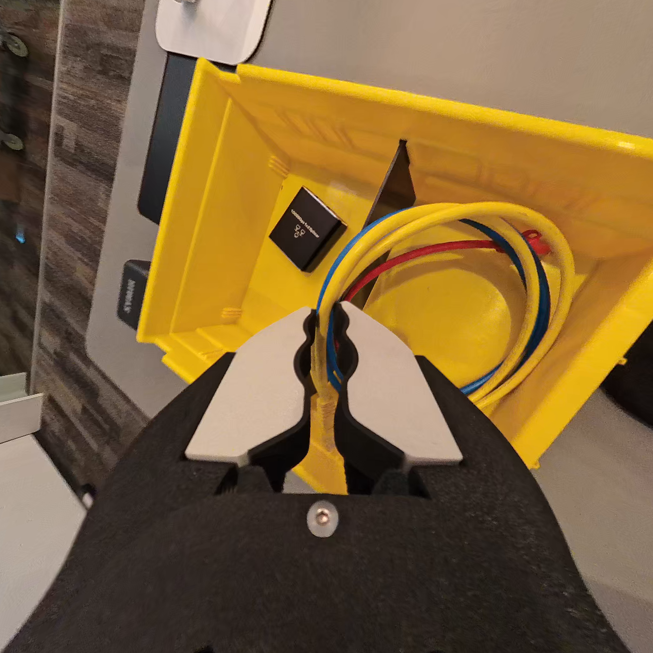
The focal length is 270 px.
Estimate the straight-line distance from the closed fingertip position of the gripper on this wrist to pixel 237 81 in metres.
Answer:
0.16

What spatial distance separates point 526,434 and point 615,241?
0.12 metres

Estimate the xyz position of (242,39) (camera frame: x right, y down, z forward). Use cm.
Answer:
(-8.4, -28.8, 27.5)

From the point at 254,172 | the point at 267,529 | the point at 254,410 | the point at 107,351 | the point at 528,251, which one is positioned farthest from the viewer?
the point at 107,351

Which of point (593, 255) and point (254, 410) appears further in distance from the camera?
point (593, 255)

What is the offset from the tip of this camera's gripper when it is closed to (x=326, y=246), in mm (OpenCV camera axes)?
(1, -63, 99)

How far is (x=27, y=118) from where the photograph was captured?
1.97 metres

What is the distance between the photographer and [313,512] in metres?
0.05

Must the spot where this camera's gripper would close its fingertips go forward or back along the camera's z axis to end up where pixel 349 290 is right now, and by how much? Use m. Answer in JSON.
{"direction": "forward", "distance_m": 0.036}

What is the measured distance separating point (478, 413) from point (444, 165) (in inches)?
5.71

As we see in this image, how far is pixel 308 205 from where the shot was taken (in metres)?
0.24

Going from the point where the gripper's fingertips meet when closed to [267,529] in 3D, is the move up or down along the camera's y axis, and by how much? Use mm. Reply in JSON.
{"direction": "down", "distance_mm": 44}

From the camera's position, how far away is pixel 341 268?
0.13 meters

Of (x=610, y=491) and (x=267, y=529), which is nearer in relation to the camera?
(x=267, y=529)

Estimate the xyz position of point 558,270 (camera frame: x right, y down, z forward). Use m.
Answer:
(0.157, -0.038, 0.186)

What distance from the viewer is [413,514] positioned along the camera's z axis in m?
0.05

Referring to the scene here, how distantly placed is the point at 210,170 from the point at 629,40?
28.1cm

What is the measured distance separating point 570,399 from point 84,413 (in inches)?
110.21

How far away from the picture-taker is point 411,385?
0.08 meters

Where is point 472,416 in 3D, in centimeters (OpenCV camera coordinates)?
(3.9, 2.4, 7.4)

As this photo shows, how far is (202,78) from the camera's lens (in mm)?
179

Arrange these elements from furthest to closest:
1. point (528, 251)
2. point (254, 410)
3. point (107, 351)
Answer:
1. point (107, 351)
2. point (528, 251)
3. point (254, 410)

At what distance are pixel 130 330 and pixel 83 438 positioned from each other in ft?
8.12

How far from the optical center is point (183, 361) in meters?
0.23

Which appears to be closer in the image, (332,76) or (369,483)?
(369,483)

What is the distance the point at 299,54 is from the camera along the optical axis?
25.5 cm

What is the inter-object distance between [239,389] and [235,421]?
0.01 meters
